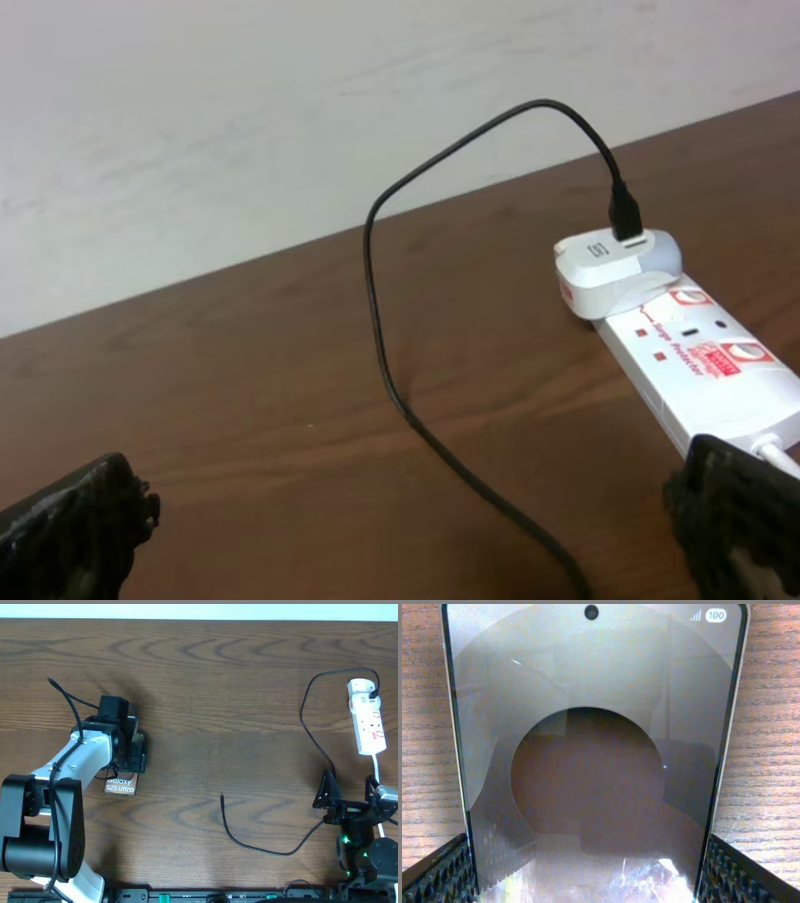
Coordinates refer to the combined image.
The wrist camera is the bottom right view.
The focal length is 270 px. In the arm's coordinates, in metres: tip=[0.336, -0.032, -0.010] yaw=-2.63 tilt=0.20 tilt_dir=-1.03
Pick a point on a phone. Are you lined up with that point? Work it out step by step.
Phone: at (591, 728)
Going straight down, the gripper lands at: (590, 849)
Error right in the image ≈ 0.000 m
Error up in the image ≈ 0.045 m
Image right, in the arm's axes = (cos(yaw), sin(yaw)) = (cos(-2.63), sin(-2.63)) = (-0.872, -0.490)
Image up, in the arm's axes = (-sin(yaw), cos(yaw)) = (0.490, -0.872)
Move = error right · image right + error up · image up = 0.000 · (-0.872, -0.490) + 0.045 · (0.490, -0.872) = (0.022, -0.039) m
Target = tip + move = (0.336, -0.032) + (0.022, -0.039) = (0.358, -0.071) m
Length of the move = √(0.022² + (-0.039)²) = 0.045 m
Lined up (within 0.02 m)? 0.045 ≥ 0.02, so no
